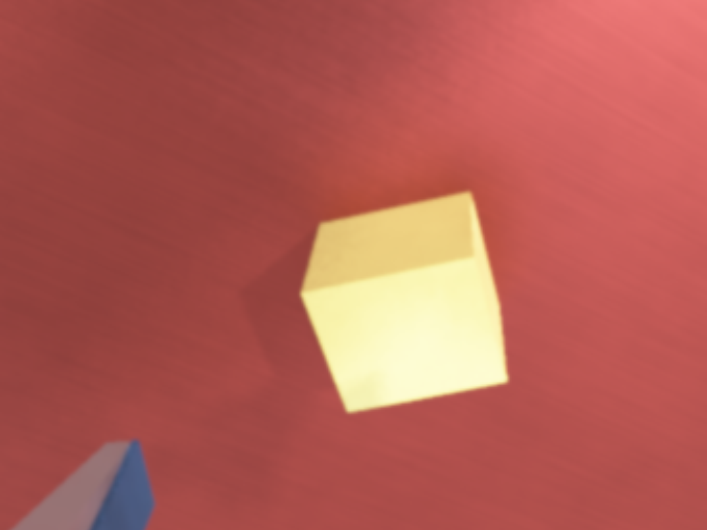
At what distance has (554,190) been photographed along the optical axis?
25.3 cm

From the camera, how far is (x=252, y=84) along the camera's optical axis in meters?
0.24

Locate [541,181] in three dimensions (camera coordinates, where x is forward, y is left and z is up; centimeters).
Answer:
(25.2, -5.9, 2.6)

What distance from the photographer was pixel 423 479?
32.3 cm

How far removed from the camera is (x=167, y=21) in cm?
23.8

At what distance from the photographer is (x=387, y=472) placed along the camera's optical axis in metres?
0.32

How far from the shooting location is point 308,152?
0.836ft

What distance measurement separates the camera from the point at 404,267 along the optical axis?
229mm

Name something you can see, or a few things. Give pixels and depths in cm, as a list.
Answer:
- block [406,302]: 23.2 cm

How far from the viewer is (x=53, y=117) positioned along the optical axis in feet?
0.84
